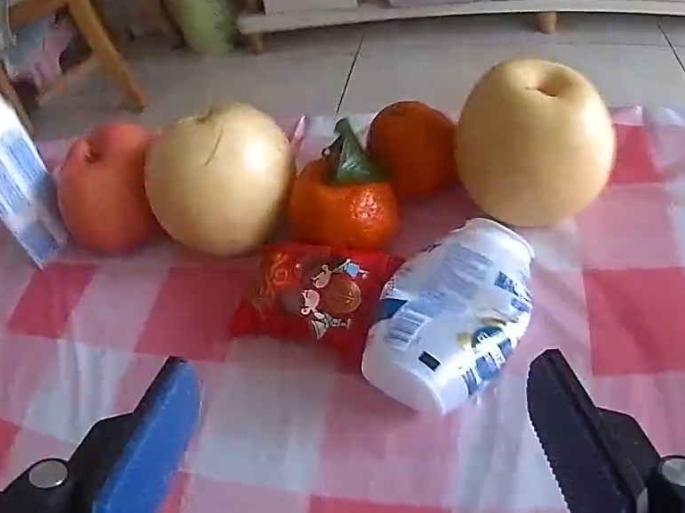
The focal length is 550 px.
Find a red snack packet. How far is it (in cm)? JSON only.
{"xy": [313, 292], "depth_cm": 24.3}
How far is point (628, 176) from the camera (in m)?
0.28
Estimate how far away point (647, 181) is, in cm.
27.5
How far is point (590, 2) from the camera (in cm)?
112.8
